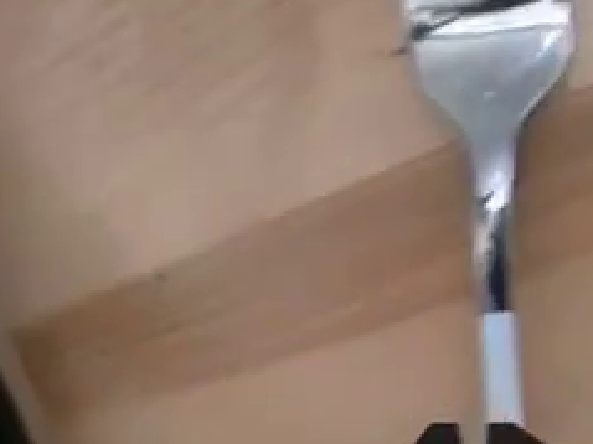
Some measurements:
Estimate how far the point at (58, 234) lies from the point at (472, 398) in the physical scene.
approx. 3.7 inches
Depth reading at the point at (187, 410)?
approx. 6.7 inches
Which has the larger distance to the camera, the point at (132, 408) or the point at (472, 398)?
the point at (132, 408)
